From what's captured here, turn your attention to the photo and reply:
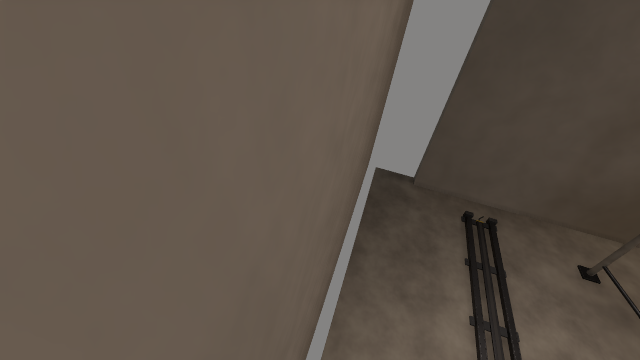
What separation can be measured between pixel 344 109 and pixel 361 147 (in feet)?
2.00

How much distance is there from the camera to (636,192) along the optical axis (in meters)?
2.16

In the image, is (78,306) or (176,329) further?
(176,329)

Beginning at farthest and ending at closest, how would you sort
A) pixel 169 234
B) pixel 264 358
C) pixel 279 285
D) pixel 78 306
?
pixel 264 358 → pixel 279 285 → pixel 169 234 → pixel 78 306

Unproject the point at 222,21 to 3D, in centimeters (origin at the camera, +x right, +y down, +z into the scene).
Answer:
(-3.3, -5.3, 9.3)

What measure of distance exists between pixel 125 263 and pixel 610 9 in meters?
2.50

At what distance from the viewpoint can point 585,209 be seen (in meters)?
2.38

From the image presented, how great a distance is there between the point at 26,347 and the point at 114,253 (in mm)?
24

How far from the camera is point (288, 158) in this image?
0.20m

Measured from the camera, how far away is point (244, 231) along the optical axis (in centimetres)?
16.3

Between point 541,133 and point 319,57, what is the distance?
2558 millimetres

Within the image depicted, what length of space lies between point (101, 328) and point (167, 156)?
2.08 inches

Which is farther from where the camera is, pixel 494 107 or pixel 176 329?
pixel 494 107

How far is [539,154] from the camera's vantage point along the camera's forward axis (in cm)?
221.4

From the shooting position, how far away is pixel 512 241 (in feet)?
7.72

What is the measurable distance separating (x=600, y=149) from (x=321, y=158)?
2.71 m

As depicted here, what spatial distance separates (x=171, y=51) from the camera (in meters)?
0.08

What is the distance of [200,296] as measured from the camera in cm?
13.3

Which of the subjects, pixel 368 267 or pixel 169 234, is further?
pixel 368 267

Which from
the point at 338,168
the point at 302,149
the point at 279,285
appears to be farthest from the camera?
the point at 338,168

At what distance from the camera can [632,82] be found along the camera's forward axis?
5.781 feet

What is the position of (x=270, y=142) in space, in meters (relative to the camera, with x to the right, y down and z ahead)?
(-0.029, -0.022, 0.163)

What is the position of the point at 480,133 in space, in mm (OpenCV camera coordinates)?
(1304, -378, 2257)
